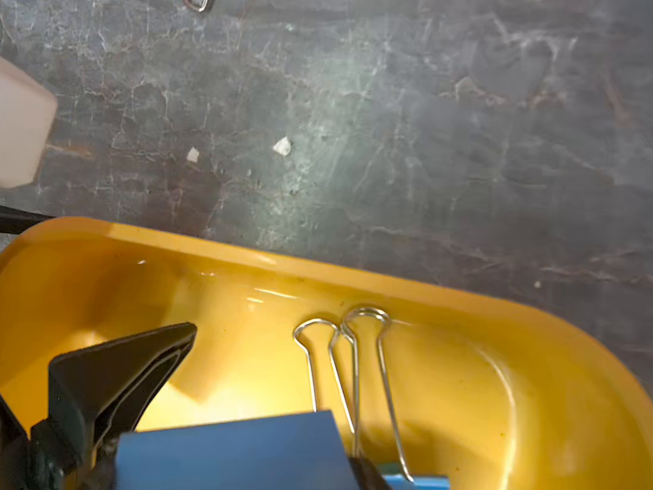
Estimate the camera's range to the spot at pixel (258, 181).
[A] 209 mm
[B] 133 mm

[A]

How distant is the spot at pixel (387, 318) from the spot at pixel (303, 239)?
[A] 52 mm
[B] 87 mm

[A]

Which one is less deep in the scene, the spot at pixel (303, 239) or the spot at pixel (10, 445)?
[A] the spot at pixel (303, 239)
[B] the spot at pixel (10, 445)

[B]

please estimate depth for the spot at pixel (366, 310)
[A] 199 mm
[B] 95 mm
[C] 414 mm

[A]

